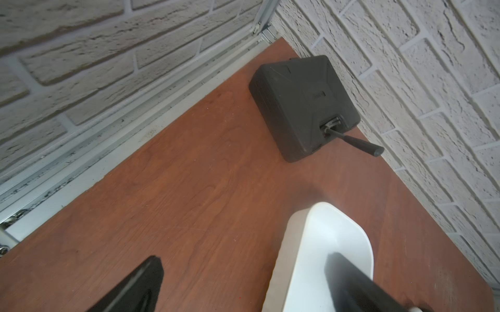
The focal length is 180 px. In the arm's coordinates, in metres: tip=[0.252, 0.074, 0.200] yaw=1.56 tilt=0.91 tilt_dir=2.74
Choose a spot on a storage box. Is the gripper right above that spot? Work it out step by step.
Storage box: pixel (298, 229)
Spot straight below the gripper: (189, 240)
Error right in the image: about 0.161 m
Error up in the image: about 0.013 m
Image right, in the arm's axes = (cos(yaw), sin(yaw)) = (cos(1.56), sin(1.56)) = (0.011, 1.000)
Image up, in the arm's axes = (-sin(yaw), cos(yaw)) = (-1.000, 0.011)
Move = error right * image right + error up * image up = 0.161 * (0.011, 1.000) + 0.013 * (-1.000, 0.011) = (-0.011, 0.161) m
Target = tip + move = (0.252, 0.074) + (-0.011, 0.161) = (0.241, 0.235) m
Length of the move = sqrt((-0.011)^2 + 0.161^2) = 0.161 m
Lined up (within 0.02 m)? 0.161 >= 0.02, so no
